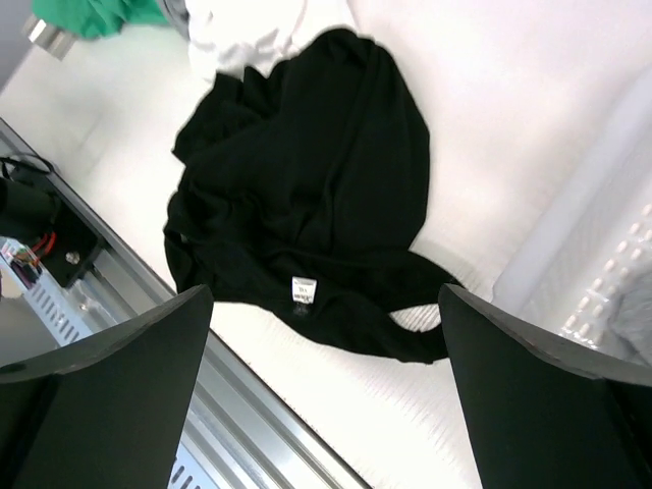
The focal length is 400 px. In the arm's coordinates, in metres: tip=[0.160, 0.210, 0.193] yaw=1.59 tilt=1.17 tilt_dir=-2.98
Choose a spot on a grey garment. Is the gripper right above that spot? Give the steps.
Grey garment: pixel (630, 321)
Where the gripper would land: (396, 327)
Gap right in the picture ≈ 0.148 m
Gap up in the picture ≈ -0.001 m
Picture right, in the arm's axes = (cos(yaw), sin(yaw)) = (cos(1.59), sin(1.59)) = (-0.019, 1.000)
Picture up, in the arm's axes = (-sin(yaw), cos(yaw)) = (-1.000, -0.019)
Move = gap right × picture right + gap up × picture up = 0.148 × (-0.019, 1.000) + (-0.001) × (-1.000, -0.019) = (-0.002, 0.148) m
Target = tip + move = (0.160, 0.210) + (-0.002, 0.148) = (0.158, 0.358) m
Distance to move = √((-0.002)² + 0.148²) = 0.148 m
Lined up (within 0.02 m)? 0.148 ≥ 0.02, so no
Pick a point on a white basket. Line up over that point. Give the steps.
White basket: pixel (568, 294)
Where the gripper would land: (396, 327)
Gap right in the picture ≈ 0.122 m
Gap up in the picture ≈ 0.020 m
Picture right, in the arm's axes = (cos(yaw), sin(yaw)) = (cos(1.59), sin(1.59)) = (-0.019, 1.000)
Picture up, in the arm's axes = (-sin(yaw), cos(yaw)) = (-1.000, -0.019)
Move = gap right × picture right + gap up × picture up = 0.122 × (-0.019, 1.000) + 0.020 × (-1.000, -0.019) = (-0.022, 0.122) m
Target = tip + move = (0.160, 0.210) + (-0.022, 0.122) = (0.138, 0.332) m
Distance to move = √((-0.022)² + 0.122²) = 0.124 m
Lined up already (within 0.02 m)? 0.124 ≥ 0.02, so no
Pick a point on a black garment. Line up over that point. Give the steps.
Black garment: pixel (304, 183)
Where the gripper would land: (396, 327)
Gap right in the picture ≈ -0.066 m
Gap up in the picture ≈ 0.117 m
Picture right, in the arm's axes = (cos(yaw), sin(yaw)) = (cos(1.59), sin(1.59)) = (-0.019, 1.000)
Picture up, in the arm's axes = (-sin(yaw), cos(yaw)) = (-1.000, -0.019)
Move = gap right × picture right + gap up × picture up = -0.066 × (-0.019, 1.000) + 0.117 × (-1.000, -0.019) = (-0.116, -0.068) m
Target = tip + move = (0.160, 0.210) + (-0.116, -0.068) = (0.044, 0.142) m
Distance to move = √((-0.116)² + (-0.068)²) = 0.134 m
Lined up already (within 0.02 m)? 0.134 ≥ 0.02, so no
